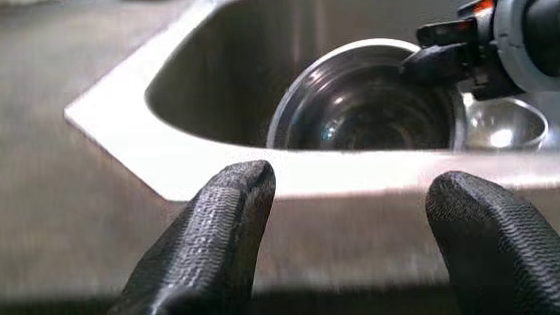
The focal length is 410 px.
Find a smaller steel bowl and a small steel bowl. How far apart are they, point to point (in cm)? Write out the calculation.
Smaller steel bowl: at (503, 124), depth ≈ 51.9 cm
Small steel bowl: at (348, 102), depth ≈ 31.5 cm
Difference in the image plane ≈ 20.9 cm
Depth difference = 51.9 − 31.5 = 20.4 cm
Distance = √(difference in the image plane² + depth difference²) = √(20.9² + 20.4²) = 29.2 cm
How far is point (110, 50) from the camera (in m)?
0.298
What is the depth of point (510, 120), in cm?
51.7
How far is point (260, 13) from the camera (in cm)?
50.5
